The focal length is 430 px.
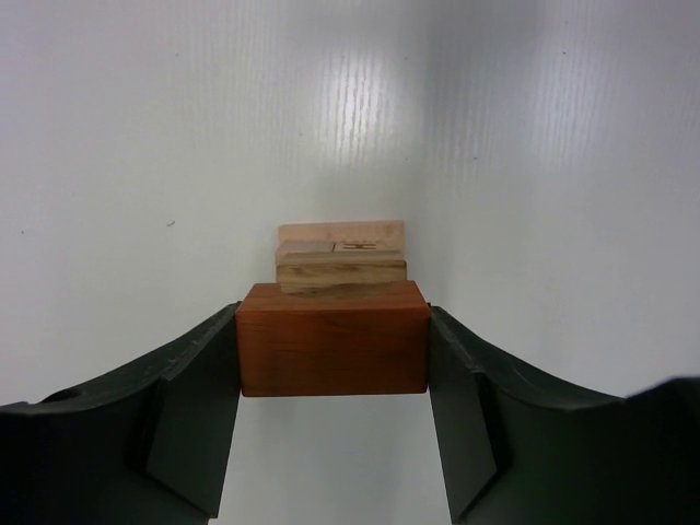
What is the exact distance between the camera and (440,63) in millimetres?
245

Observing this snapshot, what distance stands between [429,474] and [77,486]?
0.283 meters

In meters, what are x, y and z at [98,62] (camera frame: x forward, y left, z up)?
(0.247, 0.149, 0.117)

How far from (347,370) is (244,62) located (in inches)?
7.75

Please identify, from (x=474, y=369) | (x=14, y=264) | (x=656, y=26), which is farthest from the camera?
(x=14, y=264)

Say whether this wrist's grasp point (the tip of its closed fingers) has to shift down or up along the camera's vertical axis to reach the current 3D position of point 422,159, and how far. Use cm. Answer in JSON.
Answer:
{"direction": "up", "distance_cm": 8.1}

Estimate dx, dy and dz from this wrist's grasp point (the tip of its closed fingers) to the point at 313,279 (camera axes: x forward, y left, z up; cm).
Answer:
(4.9, 1.2, 1.1)

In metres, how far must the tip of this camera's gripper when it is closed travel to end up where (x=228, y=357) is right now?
0.040

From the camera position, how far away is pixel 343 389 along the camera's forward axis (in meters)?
0.136

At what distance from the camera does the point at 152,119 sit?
254mm

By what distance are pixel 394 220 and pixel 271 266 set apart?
0.269 feet

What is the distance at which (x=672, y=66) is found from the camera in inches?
9.58

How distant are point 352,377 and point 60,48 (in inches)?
10.20

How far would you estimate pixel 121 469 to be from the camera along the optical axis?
68 millimetres

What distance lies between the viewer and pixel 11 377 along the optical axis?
0.290 m

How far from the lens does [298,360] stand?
0.436ft

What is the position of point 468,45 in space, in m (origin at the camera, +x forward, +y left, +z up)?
(0.243, -0.065, 0.124)

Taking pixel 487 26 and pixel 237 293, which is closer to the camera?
pixel 487 26

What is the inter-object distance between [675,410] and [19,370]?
36.4 centimetres

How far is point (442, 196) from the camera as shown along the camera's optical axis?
0.261 m

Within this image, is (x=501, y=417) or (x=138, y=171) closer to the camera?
(x=501, y=417)

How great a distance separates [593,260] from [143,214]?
0.283 m

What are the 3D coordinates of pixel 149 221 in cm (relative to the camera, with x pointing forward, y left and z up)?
(26.6, 12.8, 2.6)

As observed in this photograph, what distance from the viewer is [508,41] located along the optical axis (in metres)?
0.242

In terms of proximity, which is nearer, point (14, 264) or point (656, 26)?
point (656, 26)

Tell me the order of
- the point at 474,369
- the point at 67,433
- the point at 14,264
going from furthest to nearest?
the point at 14,264 > the point at 474,369 > the point at 67,433

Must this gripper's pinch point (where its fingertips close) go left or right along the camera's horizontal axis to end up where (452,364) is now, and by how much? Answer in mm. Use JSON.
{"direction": "right", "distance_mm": 31}
